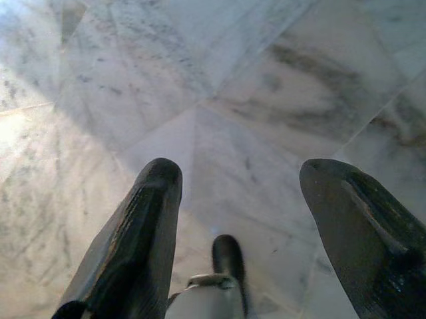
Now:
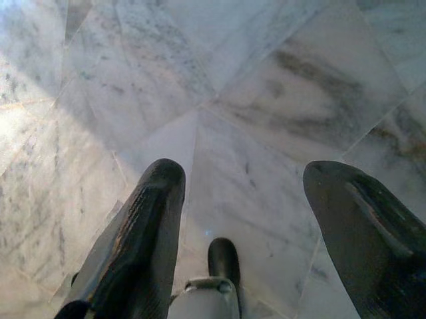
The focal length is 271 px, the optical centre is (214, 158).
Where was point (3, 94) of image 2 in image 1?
[3, 101]
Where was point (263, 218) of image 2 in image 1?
[266, 214]
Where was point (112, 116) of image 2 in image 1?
[111, 118]
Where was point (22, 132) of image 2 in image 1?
[24, 137]
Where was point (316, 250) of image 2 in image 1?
[320, 244]
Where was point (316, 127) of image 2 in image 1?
[315, 120]
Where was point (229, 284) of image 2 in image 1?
[232, 281]
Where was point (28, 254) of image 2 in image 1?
[35, 257]
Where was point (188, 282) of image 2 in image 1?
[190, 280]
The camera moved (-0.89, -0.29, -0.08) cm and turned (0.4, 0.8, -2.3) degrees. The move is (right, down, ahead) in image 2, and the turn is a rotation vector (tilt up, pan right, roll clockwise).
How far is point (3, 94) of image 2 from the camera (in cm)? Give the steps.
In image 1: (3, 101)
Lens distortion: small
With the camera's turn undone = (3, 101) rotated by (-0.4, -0.8, 2.3) degrees = (0, 94)
Disparity in x = 0 - 3 = -3 px, too small to triangulate
Depth ≈ 76.1 cm
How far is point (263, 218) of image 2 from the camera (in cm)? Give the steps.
In image 1: (266, 214)
Lens distortion: small
With the camera's turn undone = (266, 214) rotated by (-0.4, -0.8, 2.3) degrees = (260, 218)
Disparity in x = 260 - 263 = -3 px, too small to triangulate
Depth ≈ 65.0 cm
